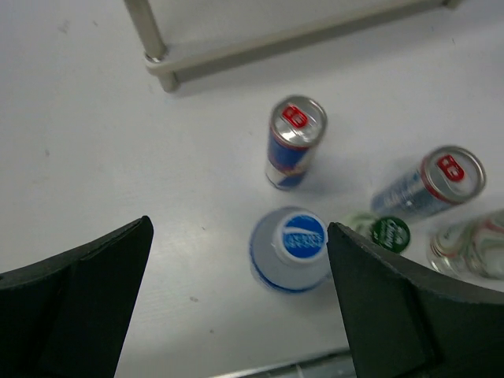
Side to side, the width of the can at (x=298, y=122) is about 4.6 cm.
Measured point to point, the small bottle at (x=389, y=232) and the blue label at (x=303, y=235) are 7.7 cm apart.
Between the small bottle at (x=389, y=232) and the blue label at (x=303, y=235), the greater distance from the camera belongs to the small bottle.
